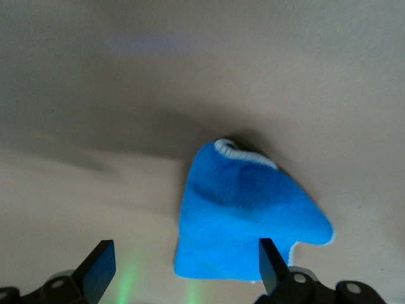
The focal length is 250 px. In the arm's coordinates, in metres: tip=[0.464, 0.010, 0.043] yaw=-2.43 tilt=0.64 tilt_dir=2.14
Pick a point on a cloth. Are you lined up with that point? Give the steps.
Cloth: at (246, 216)
Spot straight below the gripper: (190, 220)
Offset right in the picture ≈ 0.038 m
Offset up in the picture ≈ 0.012 m
Picture right, in the arm's axes = (cos(yaw), sin(yaw)) = (cos(-2.43), sin(-2.43)) = (-0.757, -0.653)
Picture up, in the arm's axes = (-sin(yaw), cos(yaw)) = (0.653, -0.757)
Move = offset right * picture right + offset up * picture up = 0.038 * (-0.757, -0.653) + 0.012 * (0.653, -0.757) = (-0.021, -0.034) m
Goal = tip + move = (0.464, 0.010) + (-0.021, -0.034) = (0.443, -0.024) m
Distance to move = sqrt((-0.021)^2 + (-0.034)^2) = 0.040 m
Lined up (within 0.02 m)? 0.040 >= 0.02, so no
